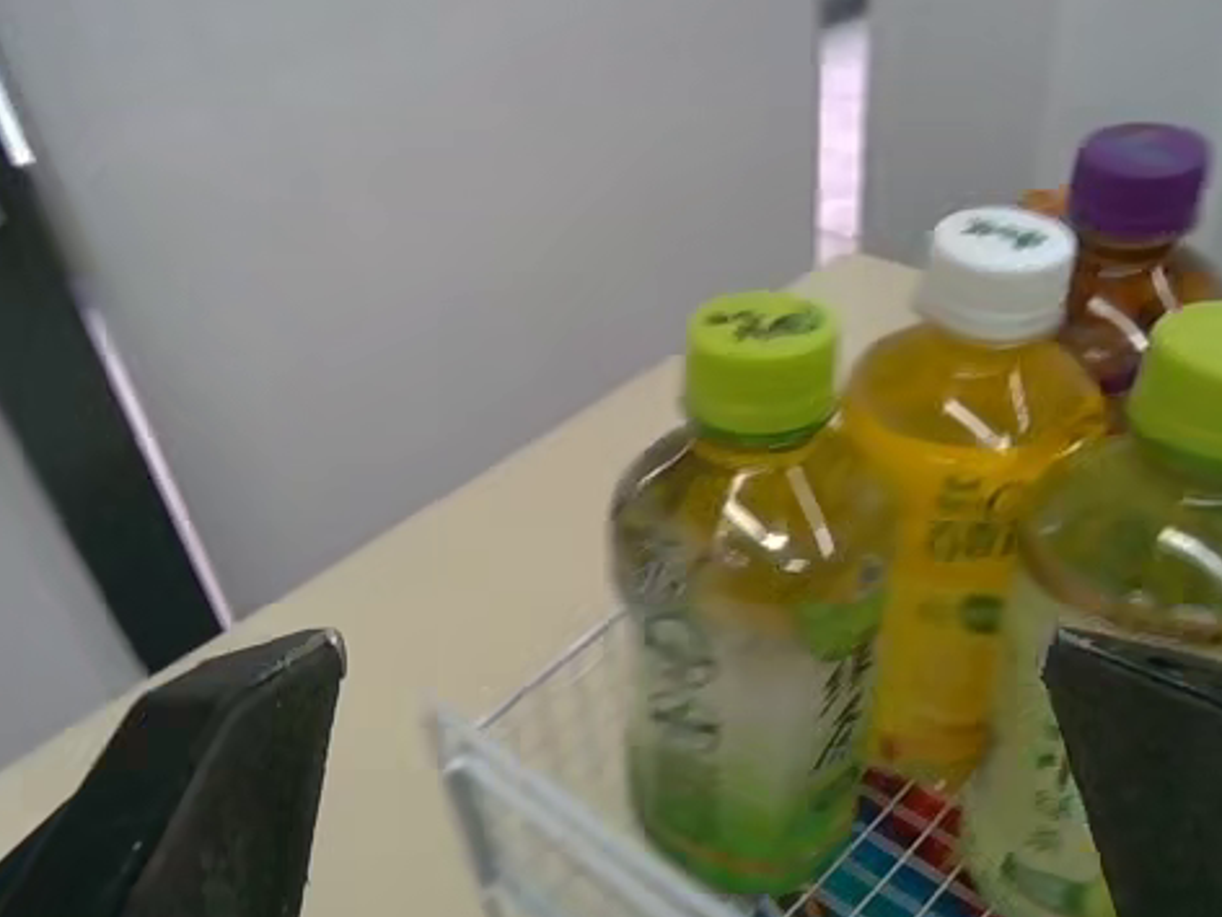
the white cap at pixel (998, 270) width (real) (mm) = 29
